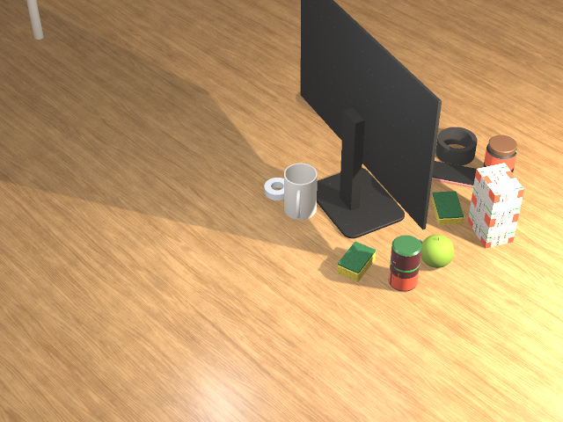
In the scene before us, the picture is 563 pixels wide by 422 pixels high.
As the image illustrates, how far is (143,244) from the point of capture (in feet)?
7.76

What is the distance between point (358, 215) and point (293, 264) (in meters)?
0.22

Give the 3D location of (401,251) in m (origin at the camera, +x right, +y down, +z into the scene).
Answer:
(0.263, 0.088, 2.173)

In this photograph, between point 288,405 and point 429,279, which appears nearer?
point 288,405

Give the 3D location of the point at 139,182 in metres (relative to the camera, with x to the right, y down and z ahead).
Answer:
(-0.362, -0.073, 2.532)

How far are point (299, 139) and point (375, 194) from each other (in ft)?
0.98

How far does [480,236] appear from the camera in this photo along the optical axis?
235.7cm

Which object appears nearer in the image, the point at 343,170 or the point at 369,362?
the point at 369,362

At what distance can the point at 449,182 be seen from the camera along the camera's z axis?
2513 millimetres

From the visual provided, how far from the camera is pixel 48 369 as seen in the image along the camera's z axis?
2.10 metres

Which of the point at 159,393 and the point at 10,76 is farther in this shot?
the point at 10,76

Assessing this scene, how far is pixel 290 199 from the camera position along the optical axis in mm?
2389

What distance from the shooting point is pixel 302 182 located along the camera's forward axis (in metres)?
2.44

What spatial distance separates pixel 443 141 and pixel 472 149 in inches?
3.02

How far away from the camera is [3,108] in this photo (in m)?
2.77

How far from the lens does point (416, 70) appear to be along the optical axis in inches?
113.43

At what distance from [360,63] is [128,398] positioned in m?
0.87

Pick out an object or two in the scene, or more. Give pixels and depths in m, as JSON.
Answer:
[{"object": "monitor", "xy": [368, 122], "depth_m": 2.250}, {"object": "can", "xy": [405, 263], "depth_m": 2.182}]
